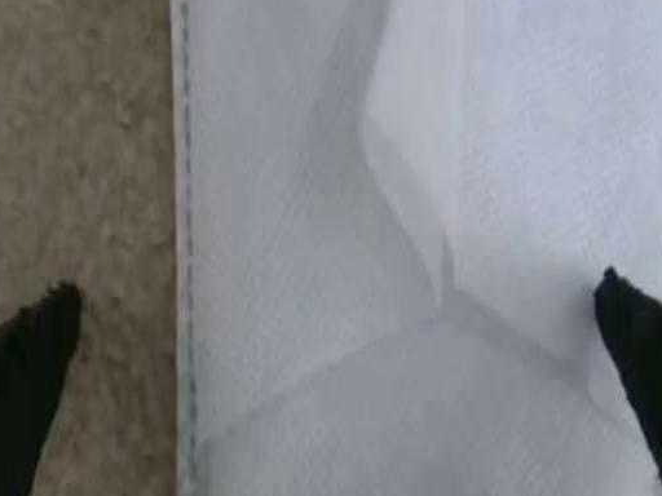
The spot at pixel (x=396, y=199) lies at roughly 125 mm from the camera.
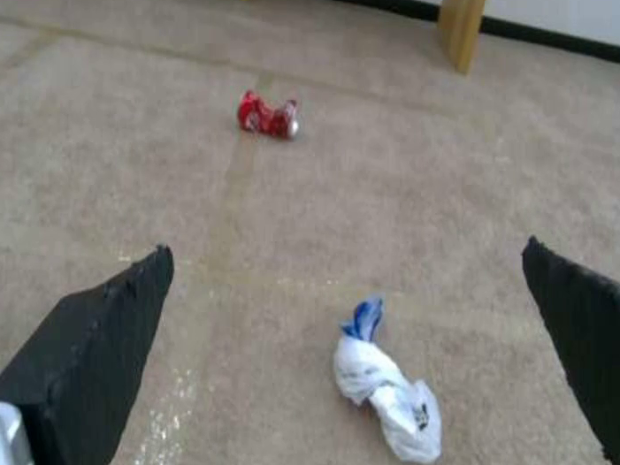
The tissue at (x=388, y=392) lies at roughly 445 mm from the camera.
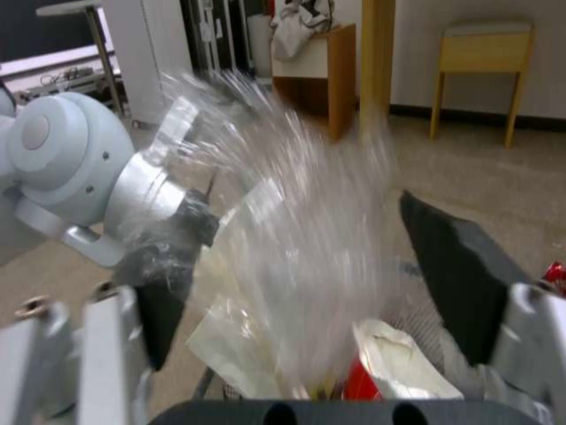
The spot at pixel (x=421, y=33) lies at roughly 1636 mm from the camera.
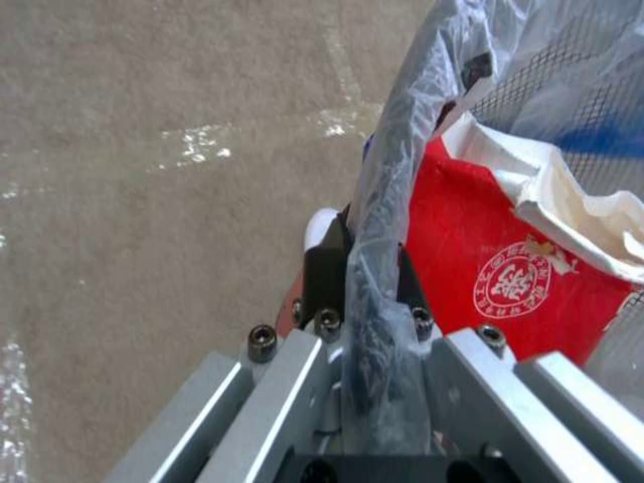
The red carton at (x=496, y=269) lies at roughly 156 mm from the camera.
